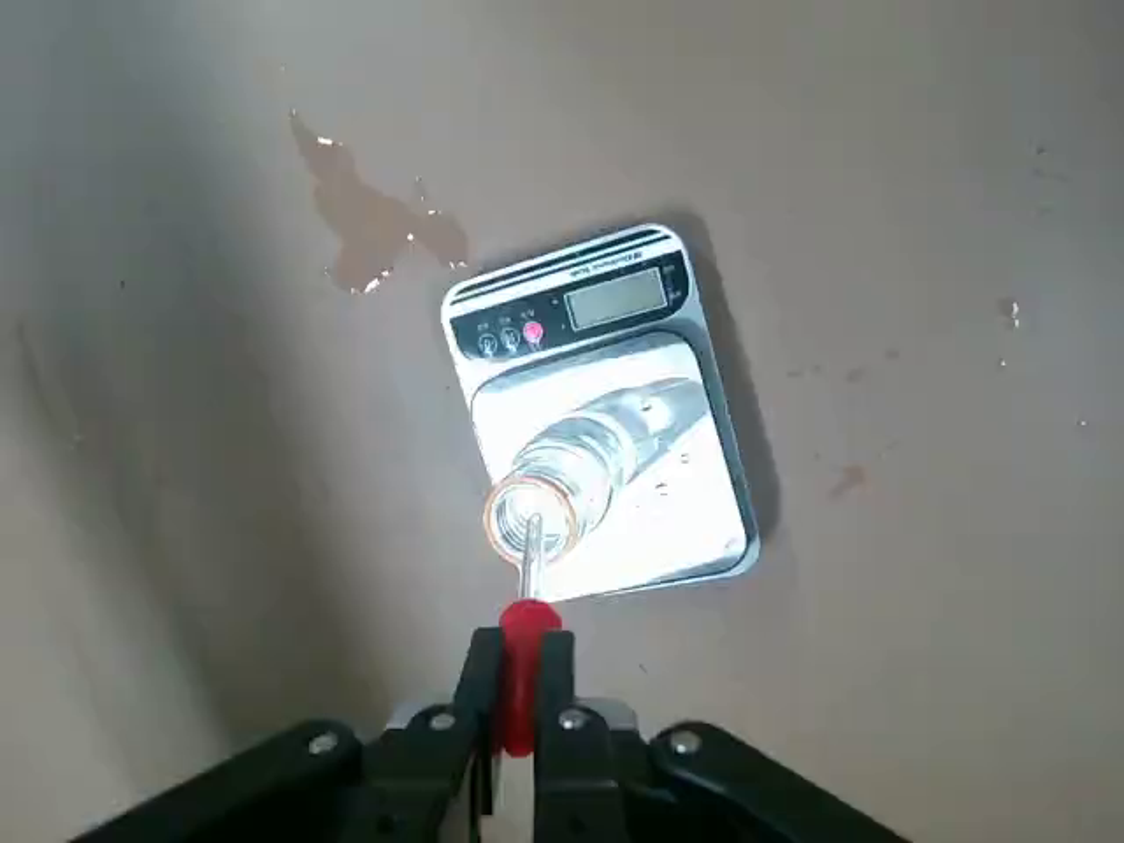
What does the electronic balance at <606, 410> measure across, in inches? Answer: 5.6 in
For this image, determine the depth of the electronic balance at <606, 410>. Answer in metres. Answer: 0.376 m
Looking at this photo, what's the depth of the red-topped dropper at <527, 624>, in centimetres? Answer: 15.1 cm
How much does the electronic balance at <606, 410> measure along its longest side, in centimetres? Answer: 20.0 cm
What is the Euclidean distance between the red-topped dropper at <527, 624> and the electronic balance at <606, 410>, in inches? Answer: 9.2 in
